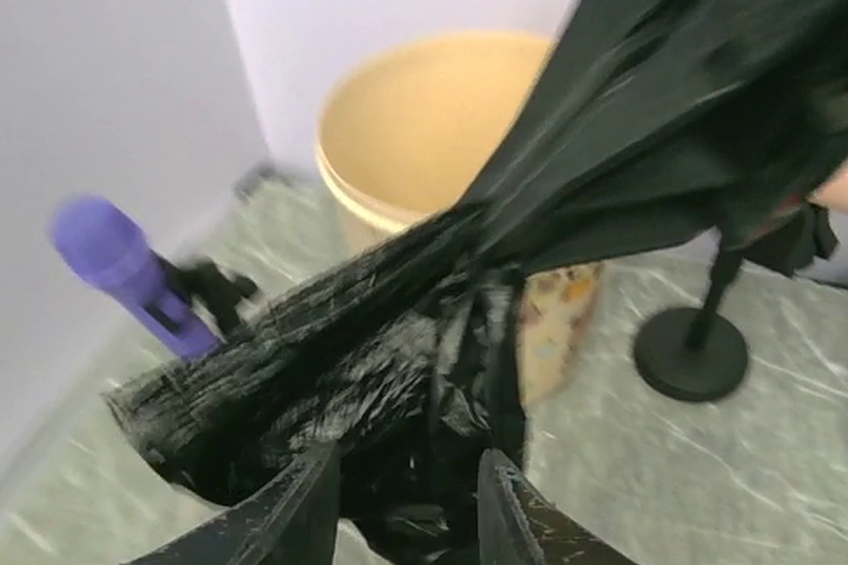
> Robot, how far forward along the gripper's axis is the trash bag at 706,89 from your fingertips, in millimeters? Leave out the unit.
40
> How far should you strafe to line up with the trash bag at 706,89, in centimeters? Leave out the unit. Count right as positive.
+5.5
